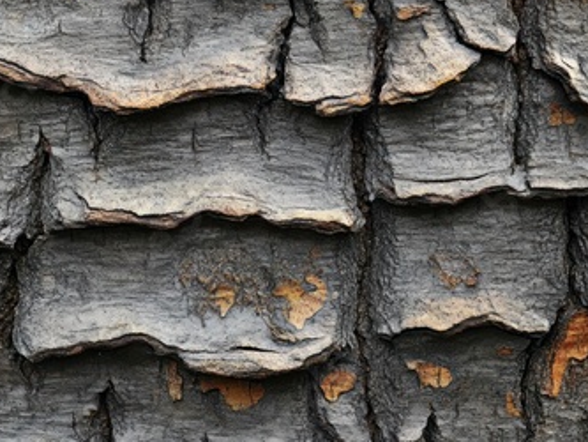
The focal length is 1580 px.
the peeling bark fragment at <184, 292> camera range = 16.5 inches
